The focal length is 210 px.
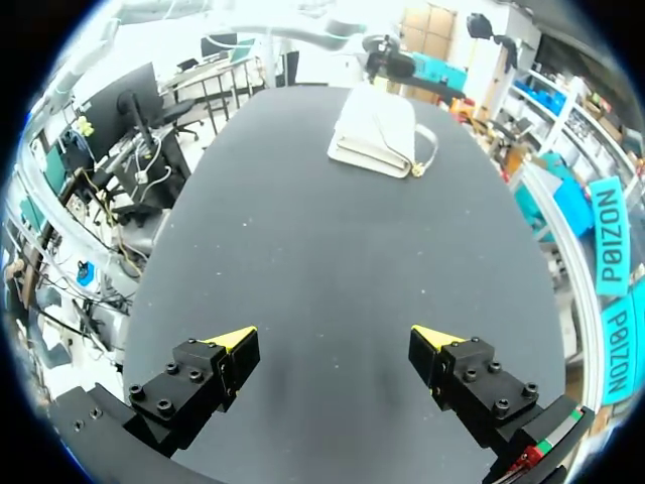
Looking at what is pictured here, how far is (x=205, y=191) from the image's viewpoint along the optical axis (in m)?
0.292

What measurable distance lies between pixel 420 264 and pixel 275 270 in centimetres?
17.3

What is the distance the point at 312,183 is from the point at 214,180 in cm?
17.0

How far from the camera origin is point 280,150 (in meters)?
0.351

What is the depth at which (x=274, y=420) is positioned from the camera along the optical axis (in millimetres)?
150

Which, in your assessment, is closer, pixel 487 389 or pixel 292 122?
pixel 487 389

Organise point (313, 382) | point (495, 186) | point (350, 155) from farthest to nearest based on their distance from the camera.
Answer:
point (495, 186) → point (350, 155) → point (313, 382)

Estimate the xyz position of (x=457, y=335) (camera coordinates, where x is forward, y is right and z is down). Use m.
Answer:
(0.204, 0.142, 0.097)

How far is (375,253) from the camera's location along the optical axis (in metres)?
0.253

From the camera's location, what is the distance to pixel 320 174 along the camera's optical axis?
31.9 centimetres

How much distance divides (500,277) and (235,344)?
33.5 cm

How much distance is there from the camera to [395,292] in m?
0.228

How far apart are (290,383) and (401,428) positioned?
0.401 ft

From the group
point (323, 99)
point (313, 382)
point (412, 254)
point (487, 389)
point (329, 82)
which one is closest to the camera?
point (487, 389)

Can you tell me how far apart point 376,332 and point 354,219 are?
145 millimetres

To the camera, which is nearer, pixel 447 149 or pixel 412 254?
pixel 412 254

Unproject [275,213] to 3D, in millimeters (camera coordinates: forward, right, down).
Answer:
(273, -78, -50)

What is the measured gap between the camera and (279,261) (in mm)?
238

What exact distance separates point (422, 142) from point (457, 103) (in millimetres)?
3233

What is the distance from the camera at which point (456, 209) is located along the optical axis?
1.007 feet

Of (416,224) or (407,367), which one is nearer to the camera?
(407,367)

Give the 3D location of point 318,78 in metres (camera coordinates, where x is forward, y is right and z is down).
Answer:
(2.268, -0.215, -2.419)

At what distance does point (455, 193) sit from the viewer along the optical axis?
0.328m
